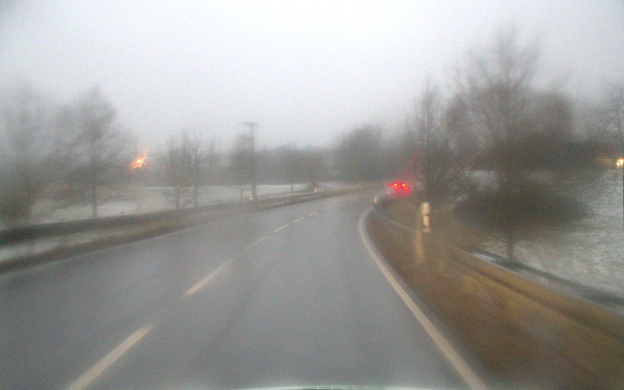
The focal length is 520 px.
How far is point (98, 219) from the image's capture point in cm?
1425

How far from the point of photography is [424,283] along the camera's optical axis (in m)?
9.28

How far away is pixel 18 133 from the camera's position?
21.4 meters

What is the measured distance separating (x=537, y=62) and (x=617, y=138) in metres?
3.53

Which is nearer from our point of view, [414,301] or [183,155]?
[414,301]

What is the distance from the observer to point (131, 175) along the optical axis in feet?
179

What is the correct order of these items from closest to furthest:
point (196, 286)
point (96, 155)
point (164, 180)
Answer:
point (196, 286) < point (164, 180) < point (96, 155)

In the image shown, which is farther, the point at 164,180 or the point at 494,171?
the point at 164,180

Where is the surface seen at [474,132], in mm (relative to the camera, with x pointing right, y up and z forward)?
(5487, 1964, 18348)

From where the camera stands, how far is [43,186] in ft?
69.1

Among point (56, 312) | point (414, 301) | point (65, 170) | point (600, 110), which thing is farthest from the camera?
point (65, 170)

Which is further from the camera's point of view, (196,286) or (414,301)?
(196,286)

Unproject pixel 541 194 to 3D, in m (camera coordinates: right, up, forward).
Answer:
(7.46, -0.08, 17.44)

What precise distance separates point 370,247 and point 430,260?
11.7ft

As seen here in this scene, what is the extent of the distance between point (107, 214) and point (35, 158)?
7556 mm

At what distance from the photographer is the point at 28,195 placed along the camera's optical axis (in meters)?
20.7

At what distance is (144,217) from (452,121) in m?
11.8

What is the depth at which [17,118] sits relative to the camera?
67.9 feet

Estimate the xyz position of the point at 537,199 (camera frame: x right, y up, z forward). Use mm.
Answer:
(8245, -255, 19682)

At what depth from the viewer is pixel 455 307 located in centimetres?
724

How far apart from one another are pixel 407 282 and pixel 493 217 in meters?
10.5

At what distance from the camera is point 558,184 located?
679 inches

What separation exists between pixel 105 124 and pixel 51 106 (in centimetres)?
3509
